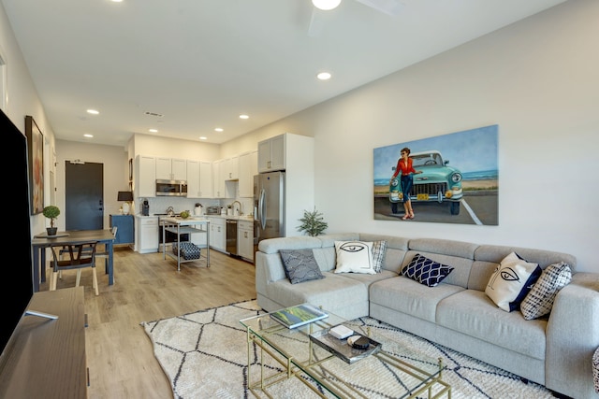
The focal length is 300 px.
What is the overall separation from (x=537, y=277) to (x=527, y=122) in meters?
1.35

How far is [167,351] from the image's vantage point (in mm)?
2402

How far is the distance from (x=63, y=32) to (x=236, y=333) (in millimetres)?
3247

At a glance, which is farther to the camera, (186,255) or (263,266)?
(186,255)

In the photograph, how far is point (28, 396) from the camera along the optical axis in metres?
0.83

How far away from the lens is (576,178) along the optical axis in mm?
2377

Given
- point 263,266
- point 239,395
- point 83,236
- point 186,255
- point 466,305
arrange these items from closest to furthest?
1. point 239,395
2. point 466,305
3. point 263,266
4. point 83,236
5. point 186,255

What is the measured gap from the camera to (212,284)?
4.30m

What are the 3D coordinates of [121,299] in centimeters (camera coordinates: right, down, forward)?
(-218, 123, 366)

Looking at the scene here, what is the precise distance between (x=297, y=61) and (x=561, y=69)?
240 cm

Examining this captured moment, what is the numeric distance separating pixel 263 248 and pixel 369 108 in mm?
2317

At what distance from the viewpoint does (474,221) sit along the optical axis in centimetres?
297

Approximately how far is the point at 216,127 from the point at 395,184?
13.7 feet

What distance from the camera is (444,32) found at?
281cm

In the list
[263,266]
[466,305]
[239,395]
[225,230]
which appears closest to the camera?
[239,395]

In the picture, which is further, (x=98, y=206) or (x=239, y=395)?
(x=98, y=206)

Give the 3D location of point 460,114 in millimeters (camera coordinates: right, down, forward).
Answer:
(1662, -877, 3078)

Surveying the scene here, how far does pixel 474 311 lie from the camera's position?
2.23m

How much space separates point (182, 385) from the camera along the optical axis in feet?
6.47

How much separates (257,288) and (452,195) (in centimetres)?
232

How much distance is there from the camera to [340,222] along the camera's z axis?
4.43 metres

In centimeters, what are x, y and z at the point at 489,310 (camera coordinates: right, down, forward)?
(140, 82, 220)

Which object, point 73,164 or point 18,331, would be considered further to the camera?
point 73,164
